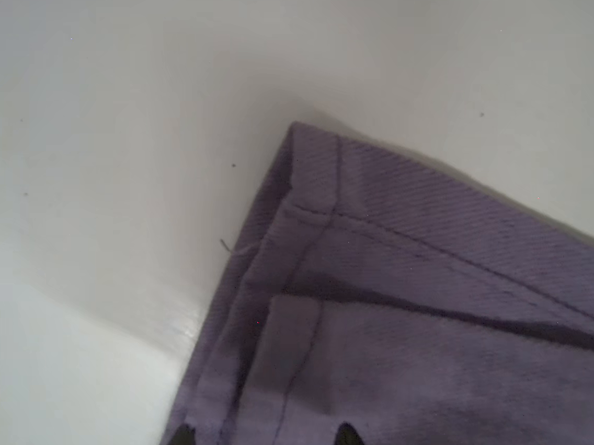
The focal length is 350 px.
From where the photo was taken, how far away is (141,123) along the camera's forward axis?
9.7 cm

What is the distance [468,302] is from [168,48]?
106mm

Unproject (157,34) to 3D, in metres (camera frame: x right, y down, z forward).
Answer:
(-0.038, -0.047, 0.093)

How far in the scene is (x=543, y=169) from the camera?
99 millimetres

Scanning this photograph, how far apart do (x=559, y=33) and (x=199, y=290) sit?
0.112 metres

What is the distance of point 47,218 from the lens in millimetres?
101

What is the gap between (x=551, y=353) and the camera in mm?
104

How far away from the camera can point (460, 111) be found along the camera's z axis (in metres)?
0.097

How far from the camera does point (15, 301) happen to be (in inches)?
4.13

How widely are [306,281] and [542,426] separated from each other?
0.077m

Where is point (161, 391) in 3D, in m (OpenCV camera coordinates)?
(-0.045, 0.053, 0.110)

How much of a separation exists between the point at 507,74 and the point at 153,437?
0.146 m

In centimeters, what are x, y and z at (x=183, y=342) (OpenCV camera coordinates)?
(-3.7, 3.6, 10.7)

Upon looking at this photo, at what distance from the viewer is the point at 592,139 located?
0.322 ft

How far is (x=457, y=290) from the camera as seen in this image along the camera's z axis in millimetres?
103

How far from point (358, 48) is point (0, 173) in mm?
109

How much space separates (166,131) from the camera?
0.097 metres

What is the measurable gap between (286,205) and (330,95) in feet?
0.096
